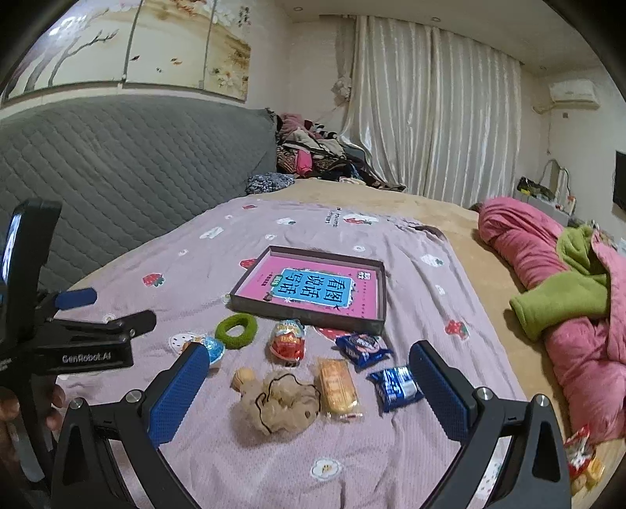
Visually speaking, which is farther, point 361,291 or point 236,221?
point 236,221

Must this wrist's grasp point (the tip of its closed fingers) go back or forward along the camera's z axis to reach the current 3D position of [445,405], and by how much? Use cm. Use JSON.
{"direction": "back", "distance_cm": 5.8}

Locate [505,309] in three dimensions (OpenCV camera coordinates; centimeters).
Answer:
(52.1, 9.6, 48.4)

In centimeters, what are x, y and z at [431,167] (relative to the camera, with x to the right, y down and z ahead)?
(137.7, -121.0, 231.0)

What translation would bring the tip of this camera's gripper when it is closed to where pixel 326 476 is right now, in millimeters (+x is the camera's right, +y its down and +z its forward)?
(16, 190, 68)

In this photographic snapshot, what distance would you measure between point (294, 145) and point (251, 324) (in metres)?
1.884

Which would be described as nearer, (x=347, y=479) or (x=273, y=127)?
(x=347, y=479)

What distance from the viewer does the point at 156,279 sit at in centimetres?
50.5

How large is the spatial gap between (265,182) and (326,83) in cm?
194.2

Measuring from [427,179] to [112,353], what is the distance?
2.963 meters

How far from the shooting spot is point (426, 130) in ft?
7.030

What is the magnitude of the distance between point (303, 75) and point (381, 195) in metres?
2.106

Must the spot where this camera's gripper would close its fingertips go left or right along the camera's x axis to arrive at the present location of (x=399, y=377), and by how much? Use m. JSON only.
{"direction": "right", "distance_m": 0.126}

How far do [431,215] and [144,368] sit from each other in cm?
133.9

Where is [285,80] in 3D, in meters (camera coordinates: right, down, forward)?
(-0.296, -2.278, 2.150)

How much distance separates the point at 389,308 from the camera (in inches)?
18.91

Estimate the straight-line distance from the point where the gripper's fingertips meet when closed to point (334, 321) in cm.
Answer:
30.9

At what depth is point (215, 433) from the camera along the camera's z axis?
0.233 m

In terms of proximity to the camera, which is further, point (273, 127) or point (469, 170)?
point (469, 170)

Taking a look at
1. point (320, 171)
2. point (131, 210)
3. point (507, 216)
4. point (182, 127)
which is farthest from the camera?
point (320, 171)

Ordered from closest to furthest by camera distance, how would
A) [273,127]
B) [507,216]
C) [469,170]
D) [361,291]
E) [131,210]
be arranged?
[361,291]
[131,210]
[507,216]
[273,127]
[469,170]

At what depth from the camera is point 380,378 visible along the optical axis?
31.3 centimetres

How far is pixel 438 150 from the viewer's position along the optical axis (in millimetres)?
2216

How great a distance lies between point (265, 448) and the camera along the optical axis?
0.224 metres

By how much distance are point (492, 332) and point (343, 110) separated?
2.796m

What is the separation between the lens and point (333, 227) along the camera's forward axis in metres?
0.838

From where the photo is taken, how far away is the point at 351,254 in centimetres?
67.4
